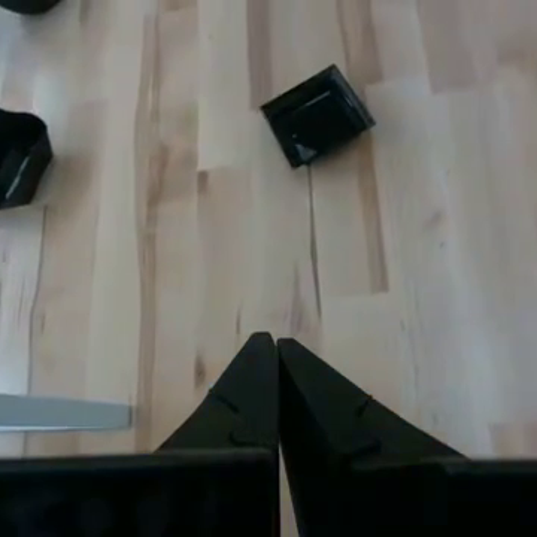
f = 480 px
<question>I'm about to grab the square plate near x=316, y=117. How wide is it? No need to be exact.</question>
<answer>The square plate near x=316, y=117: about 0.06 m.</answer>
<question>Where along the depth axis is the square plate near x=316, y=117, counting from the camera? No need to be exact.</question>
<answer>It's 0.34 m away.</answer>
